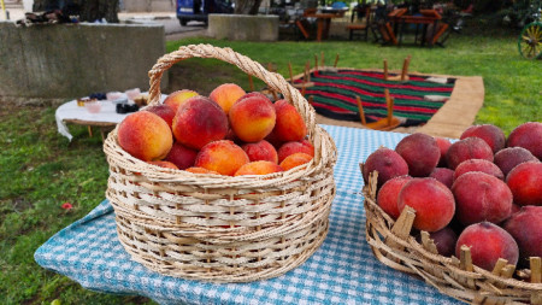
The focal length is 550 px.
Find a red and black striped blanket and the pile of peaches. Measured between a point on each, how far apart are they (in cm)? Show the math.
Red and black striped blanket: at (372, 95), depth ~ 357.9 cm
Pile of peaches: at (218, 134), depth ~ 81.6 cm
Offset in the image plane ~ 81.4 cm
Depth offset = 357.9 - 81.6 = 276.3 cm
Distance = sqrt(offset in the image plane**2 + depth offset**2) = sqrt(81.4**2 + 276.3**2) = 288.0 cm
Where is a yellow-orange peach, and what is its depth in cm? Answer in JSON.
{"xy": [145, 136], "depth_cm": 76.8}
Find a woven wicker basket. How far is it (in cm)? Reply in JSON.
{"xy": [222, 204], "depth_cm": 68.5}
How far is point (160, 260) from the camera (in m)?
0.75
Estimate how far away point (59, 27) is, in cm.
325.2
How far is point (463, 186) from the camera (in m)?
0.72
